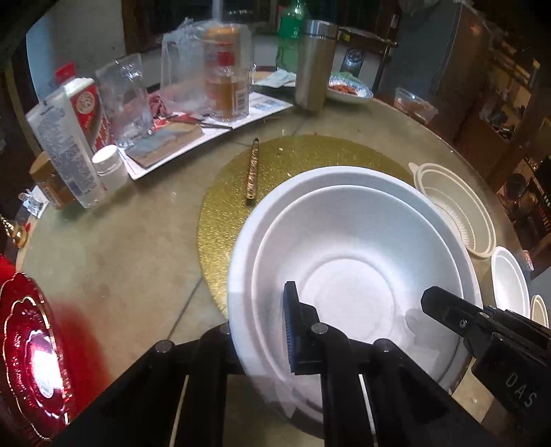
(1) Distance of the gold mat at [276, 172] from the lens, in centimeters? A rough figure will do. Leave out the unit.
Solution: 25
(2) Does the point at [108, 352] or the point at [121, 202] sit farther from the camera?
Solution: point at [121, 202]
(3) Need depth of the point at [305, 143] from the camera. (Unit: centimeters) A rough figure will do. Leave out the unit.
Solution: 29
